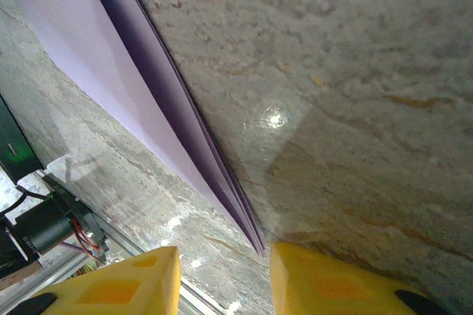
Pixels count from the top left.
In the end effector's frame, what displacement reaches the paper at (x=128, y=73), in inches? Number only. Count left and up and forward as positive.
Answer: [1.2, 2.0, 1.2]
